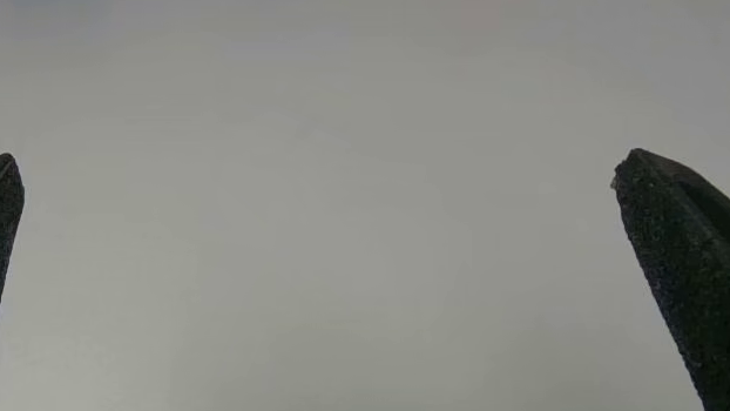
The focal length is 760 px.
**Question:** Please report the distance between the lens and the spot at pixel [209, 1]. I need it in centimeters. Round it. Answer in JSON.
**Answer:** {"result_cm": 44}

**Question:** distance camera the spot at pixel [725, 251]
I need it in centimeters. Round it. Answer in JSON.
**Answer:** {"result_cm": 10}

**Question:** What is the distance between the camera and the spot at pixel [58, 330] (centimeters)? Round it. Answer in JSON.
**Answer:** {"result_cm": 26}

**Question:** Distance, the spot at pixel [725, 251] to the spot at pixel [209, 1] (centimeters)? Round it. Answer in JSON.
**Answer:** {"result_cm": 39}

